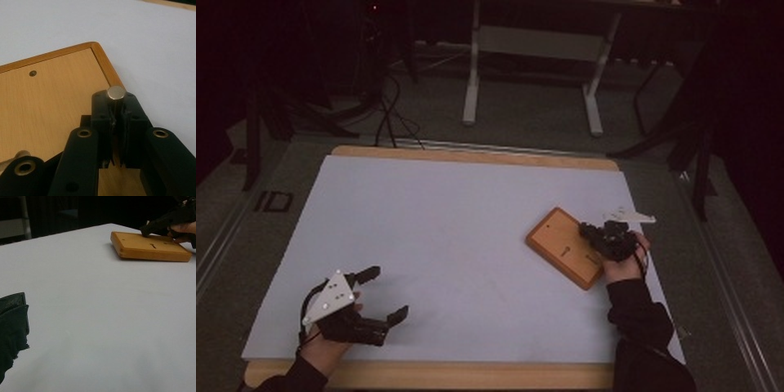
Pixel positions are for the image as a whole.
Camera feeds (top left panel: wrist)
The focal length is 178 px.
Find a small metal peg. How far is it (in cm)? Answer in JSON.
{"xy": [116, 93], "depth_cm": 8.8}
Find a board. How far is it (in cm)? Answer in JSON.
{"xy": [28, 118], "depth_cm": 10.2}
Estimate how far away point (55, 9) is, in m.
0.270
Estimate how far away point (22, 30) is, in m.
0.238
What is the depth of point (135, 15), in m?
0.248
